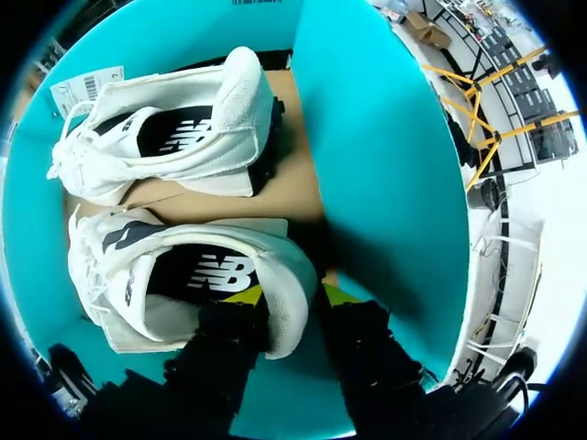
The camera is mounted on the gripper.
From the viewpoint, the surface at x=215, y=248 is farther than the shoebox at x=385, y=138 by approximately 0.06 metres.
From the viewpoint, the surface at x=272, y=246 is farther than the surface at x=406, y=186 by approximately 0.02 metres.
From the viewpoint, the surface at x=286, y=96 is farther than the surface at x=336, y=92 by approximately 0.08 metres.
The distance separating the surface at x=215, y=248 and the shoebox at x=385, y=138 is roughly 0.13 metres.
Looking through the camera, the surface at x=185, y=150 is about 0.09 metres away.
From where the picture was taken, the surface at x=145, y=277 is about 0.08 metres away.
